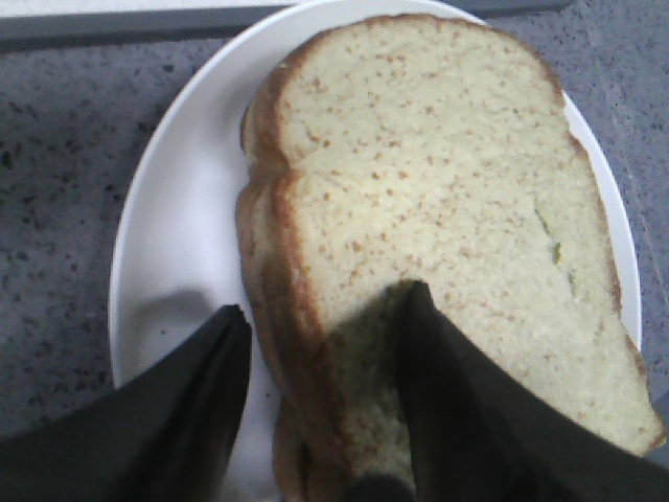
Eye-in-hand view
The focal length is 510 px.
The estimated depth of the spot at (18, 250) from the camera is 5 inches.
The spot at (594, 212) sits 6 inches from the camera.
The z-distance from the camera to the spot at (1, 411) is 5 inches.
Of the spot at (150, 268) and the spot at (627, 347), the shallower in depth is the spot at (150, 268).
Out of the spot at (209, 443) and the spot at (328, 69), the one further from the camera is the spot at (328, 69).
